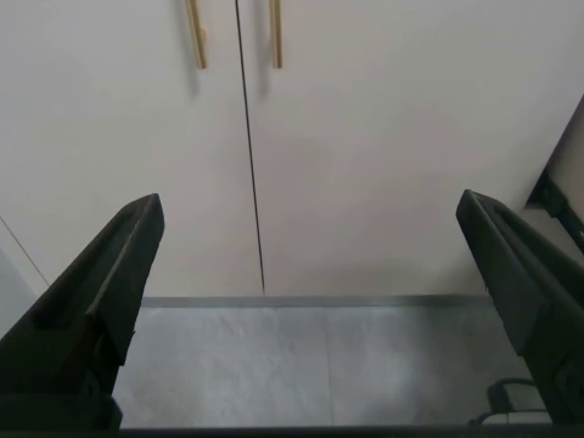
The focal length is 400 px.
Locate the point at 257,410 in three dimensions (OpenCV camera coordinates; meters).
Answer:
(-0.065, 0.362, 0.733)

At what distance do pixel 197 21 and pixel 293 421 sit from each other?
2.183ft

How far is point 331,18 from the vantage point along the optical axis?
0.41m

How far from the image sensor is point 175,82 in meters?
0.46

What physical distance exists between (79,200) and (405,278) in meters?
0.57

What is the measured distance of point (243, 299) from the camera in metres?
0.88

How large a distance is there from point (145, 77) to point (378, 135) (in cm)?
29.6

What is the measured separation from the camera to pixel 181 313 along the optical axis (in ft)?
2.90

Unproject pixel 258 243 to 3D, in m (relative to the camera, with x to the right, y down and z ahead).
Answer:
(-0.056, 0.042, 0.664)

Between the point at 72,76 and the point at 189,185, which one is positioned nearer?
the point at 72,76

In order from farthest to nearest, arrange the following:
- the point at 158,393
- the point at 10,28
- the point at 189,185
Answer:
1. the point at 158,393
2. the point at 189,185
3. the point at 10,28

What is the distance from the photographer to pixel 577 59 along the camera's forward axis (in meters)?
0.45

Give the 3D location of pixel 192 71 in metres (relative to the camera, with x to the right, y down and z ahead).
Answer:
(-0.113, -0.170, 0.448)

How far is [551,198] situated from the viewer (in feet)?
1.88

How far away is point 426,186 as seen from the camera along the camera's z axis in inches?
22.85

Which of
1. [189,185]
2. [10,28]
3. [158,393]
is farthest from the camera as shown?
[158,393]

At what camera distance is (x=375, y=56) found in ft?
1.45

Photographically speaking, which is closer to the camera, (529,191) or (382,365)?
(529,191)

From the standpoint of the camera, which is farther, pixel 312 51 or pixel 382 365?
pixel 382 365

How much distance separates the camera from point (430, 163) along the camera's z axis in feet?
1.81

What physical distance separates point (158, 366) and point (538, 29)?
0.83m

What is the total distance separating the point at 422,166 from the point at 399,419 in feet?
1.55

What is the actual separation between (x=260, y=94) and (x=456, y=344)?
2.172ft
